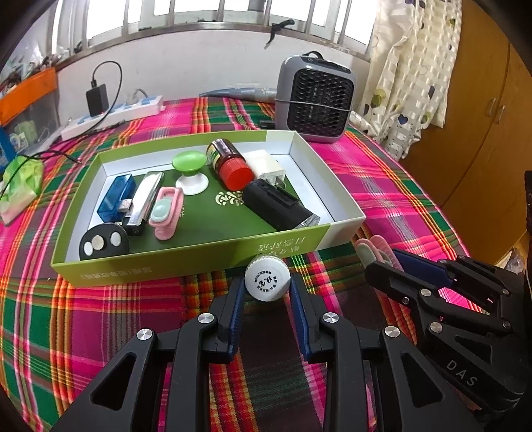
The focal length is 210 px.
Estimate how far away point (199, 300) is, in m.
0.125
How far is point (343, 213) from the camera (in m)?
0.174
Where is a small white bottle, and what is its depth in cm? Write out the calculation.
Position in the image: (267, 277)
Endpoints: (244, 278), (290, 278)
Apparent size = 290 - 244 = 46 px
Physical size ≈ 2.6 cm
Depth = focal length × physical size / apparent size = 210 × 2.6 / 46 = 11.9 cm
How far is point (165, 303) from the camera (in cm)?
11.9
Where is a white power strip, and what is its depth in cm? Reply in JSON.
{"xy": [113, 116], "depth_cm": 28.3}
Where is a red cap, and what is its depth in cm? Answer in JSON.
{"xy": [229, 163], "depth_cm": 17.7}
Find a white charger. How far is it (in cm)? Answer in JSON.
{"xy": [266, 166], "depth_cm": 19.5}
